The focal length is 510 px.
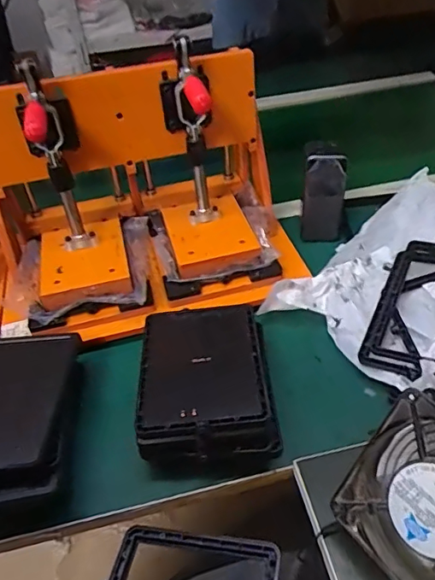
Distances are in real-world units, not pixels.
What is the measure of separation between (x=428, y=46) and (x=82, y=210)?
1254 mm

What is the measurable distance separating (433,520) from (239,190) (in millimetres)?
520

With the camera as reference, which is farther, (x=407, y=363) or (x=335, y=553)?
(x=407, y=363)

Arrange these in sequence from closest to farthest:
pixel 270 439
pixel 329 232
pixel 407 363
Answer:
pixel 270 439, pixel 407 363, pixel 329 232

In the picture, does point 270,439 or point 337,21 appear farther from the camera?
point 337,21

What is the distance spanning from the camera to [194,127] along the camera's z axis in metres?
0.588

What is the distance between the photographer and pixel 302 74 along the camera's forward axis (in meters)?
1.403

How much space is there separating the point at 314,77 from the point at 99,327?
1.108 metres

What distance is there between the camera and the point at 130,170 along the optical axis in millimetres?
641

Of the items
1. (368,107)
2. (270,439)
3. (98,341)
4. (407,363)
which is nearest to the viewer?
(270,439)

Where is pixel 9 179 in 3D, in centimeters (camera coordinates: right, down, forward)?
(-24.4, -13.0, 60.5)

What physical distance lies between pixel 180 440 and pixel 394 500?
179 mm

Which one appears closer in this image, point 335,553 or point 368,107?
point 335,553

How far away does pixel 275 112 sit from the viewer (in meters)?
1.177

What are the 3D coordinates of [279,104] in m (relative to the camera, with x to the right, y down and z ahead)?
(0.145, -0.436, 1.189)

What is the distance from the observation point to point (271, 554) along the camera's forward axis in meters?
0.364

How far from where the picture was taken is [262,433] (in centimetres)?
44.6

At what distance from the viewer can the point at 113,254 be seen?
62.7 centimetres

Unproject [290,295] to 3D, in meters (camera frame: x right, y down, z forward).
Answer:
(0.086, 0.006, 0.589)

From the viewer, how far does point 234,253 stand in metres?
0.618

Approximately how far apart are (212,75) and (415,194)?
324 mm

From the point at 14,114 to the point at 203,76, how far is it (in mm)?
213

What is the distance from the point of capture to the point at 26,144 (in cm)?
57.7
